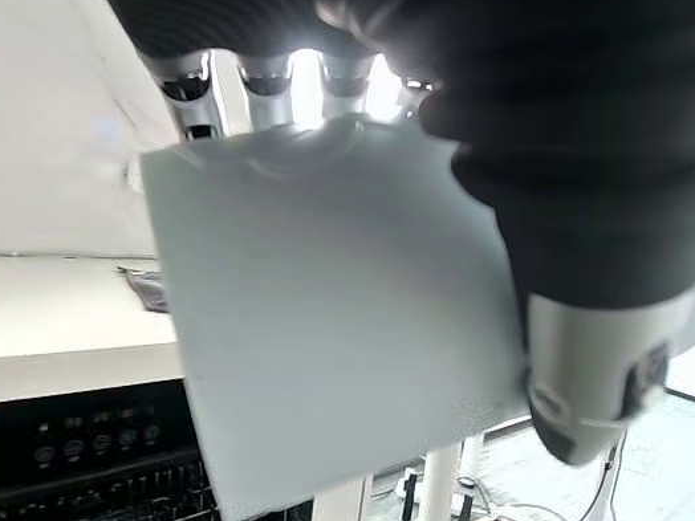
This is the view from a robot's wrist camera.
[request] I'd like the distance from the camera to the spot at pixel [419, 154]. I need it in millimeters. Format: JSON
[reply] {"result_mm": 97}
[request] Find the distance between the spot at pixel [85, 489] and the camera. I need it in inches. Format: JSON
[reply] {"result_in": 17.1}
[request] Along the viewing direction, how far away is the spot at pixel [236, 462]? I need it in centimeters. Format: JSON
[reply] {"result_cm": 8.1}
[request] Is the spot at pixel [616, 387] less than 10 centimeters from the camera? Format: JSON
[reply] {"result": true}
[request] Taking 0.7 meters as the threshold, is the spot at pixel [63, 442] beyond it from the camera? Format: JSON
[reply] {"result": false}
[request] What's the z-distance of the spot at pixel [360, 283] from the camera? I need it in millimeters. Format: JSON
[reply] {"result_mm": 89}
